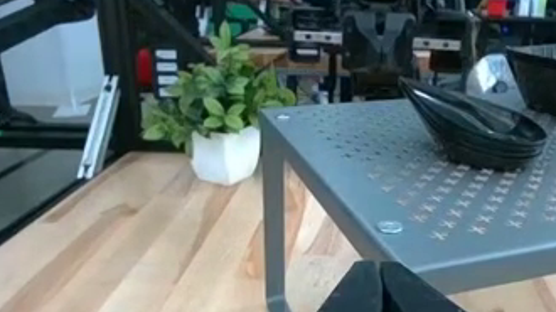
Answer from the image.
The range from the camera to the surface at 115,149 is 790 mm.
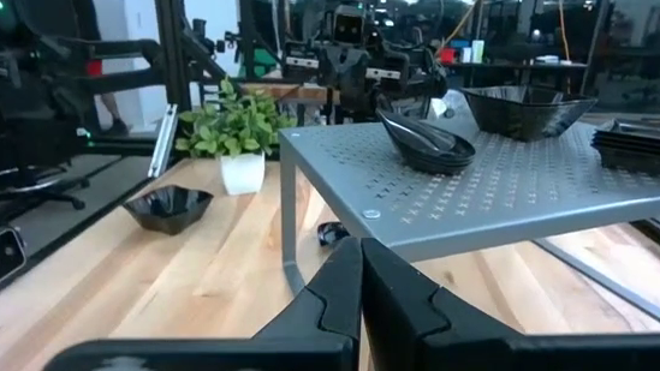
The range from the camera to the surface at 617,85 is 4496 mm.
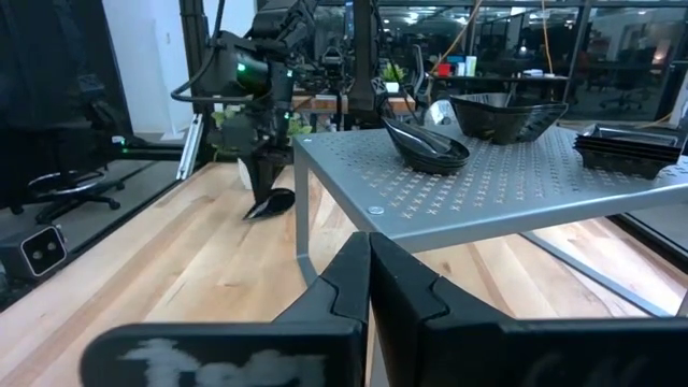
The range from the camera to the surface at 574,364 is 34 mm.
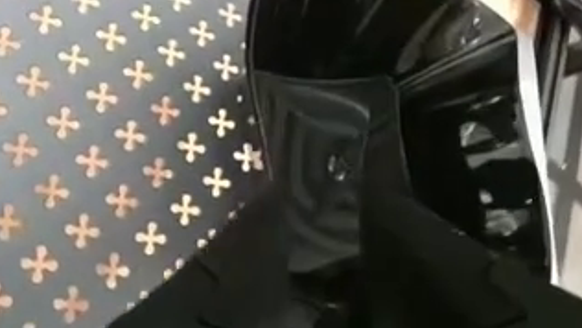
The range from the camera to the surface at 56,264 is 130 mm.
